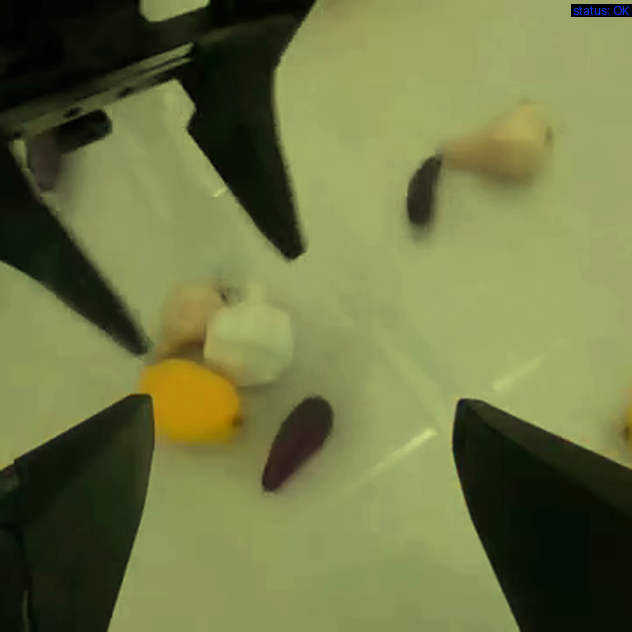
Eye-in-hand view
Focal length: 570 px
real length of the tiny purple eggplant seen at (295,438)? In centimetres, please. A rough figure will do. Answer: 6
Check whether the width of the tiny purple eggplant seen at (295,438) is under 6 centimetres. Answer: yes
